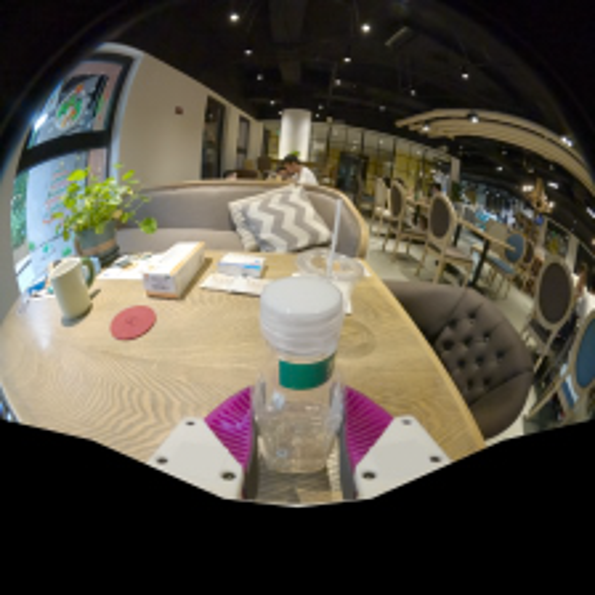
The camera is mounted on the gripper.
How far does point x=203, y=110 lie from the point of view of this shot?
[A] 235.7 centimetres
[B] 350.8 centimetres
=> [A]
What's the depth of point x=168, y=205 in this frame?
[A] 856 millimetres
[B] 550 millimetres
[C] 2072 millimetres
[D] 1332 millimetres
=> [D]
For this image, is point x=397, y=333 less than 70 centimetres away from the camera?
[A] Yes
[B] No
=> [A]
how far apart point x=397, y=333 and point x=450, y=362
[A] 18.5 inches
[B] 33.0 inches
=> [A]
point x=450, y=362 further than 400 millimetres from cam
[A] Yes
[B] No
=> [A]
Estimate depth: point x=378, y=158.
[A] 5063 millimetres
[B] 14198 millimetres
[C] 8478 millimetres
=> [A]
